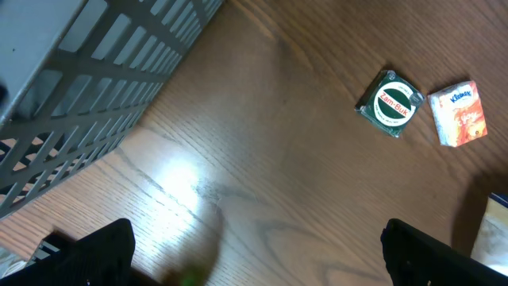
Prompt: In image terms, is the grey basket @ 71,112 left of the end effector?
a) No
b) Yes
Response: b

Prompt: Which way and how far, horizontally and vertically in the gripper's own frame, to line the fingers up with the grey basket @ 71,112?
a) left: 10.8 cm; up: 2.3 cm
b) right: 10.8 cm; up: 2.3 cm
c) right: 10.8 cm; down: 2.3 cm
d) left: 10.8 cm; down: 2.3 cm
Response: a

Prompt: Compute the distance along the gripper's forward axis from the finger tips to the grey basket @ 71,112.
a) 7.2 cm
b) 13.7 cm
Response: a

